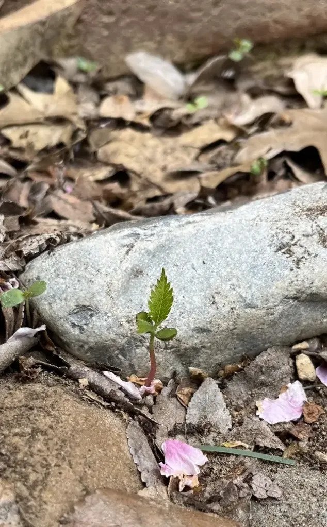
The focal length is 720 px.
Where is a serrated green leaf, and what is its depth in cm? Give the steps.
Pixel: (160, 300)
Endpoints: (157, 325), (163, 268)
Size in the image = sqrt((163 - 157)**2 + (325 - 268)**2) = 57 px
Real size ~ 2.1 cm
Depth = focal length * real size / size in the image = 720 * 2.1 / 57 = 26.5 cm
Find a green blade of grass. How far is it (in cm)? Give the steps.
Pixel: (247, 454)
Endpoints: (197, 445), (296, 462)
Size in the image = sqrt((296 - 197)**2 + (462 - 445)**2) = 100 px
Real size ~ 3.7 cm
Depth = focal length * real size / size in the image = 720 * 3.7 / 100 = 26.6 cm
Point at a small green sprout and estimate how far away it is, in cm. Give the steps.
Pixel: (157, 319)
Endpoints: (147, 386), (162, 268)
Size in the image = sqrt((162 - 147)**2 + (386 - 268)**2) = 119 px
Real size ~ 4.4 cm
Depth = focal length * real size / size in the image = 720 * 4.4 / 119 = 26.6 cm
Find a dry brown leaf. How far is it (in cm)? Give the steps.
Pixel: (151, 159)
Endpoints: (108, 142), (197, 181)
Size in the image = sqrt((197 - 108)**2 + (181 - 142)**2) = 97 px
Real size ~ 6.1 cm
Depth = focal length * real size / size in the image = 720 * 6.1 / 97 = 45.3 cm
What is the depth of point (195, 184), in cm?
43.0
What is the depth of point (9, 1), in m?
0.475
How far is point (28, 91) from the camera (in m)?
0.474
